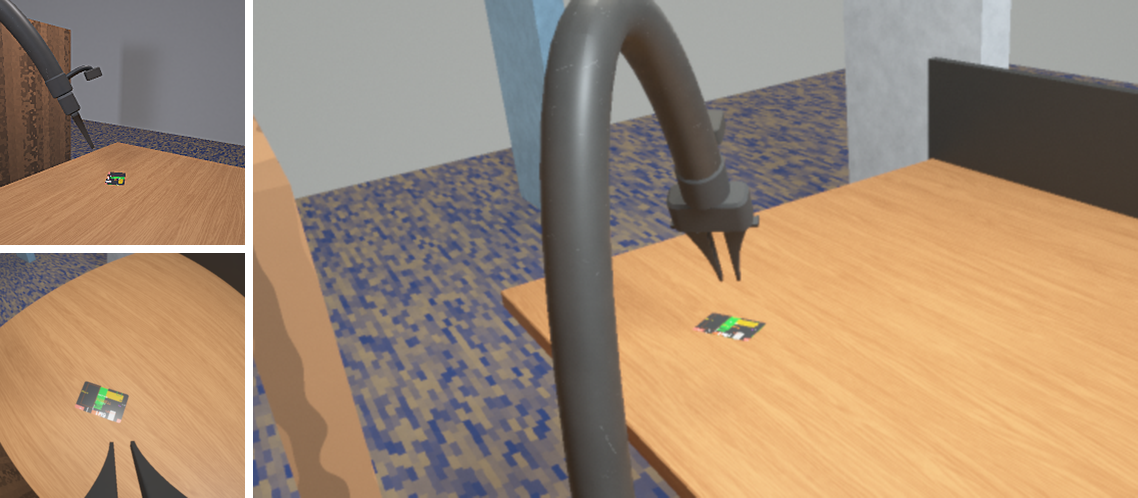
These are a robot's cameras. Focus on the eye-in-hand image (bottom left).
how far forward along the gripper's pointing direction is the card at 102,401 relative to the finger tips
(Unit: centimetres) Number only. 12.7
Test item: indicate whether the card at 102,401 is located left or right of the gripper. left
